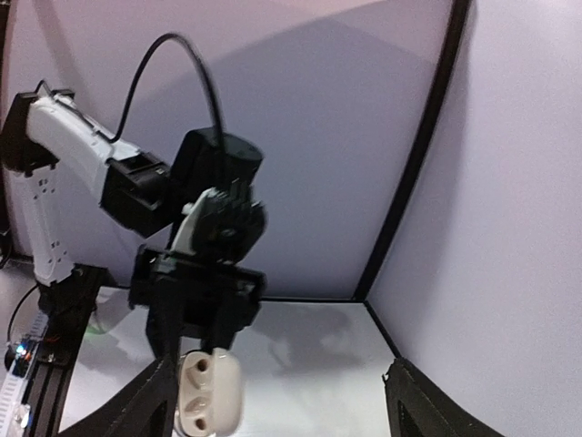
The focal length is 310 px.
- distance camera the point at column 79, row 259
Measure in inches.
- 27.1 in
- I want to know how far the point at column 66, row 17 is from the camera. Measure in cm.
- 42.8 cm
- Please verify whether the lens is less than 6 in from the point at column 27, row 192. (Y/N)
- N
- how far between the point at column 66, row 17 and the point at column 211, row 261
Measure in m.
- 0.610 m
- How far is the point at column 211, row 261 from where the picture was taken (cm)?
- 23.0 cm
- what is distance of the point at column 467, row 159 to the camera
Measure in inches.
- 23.4 in
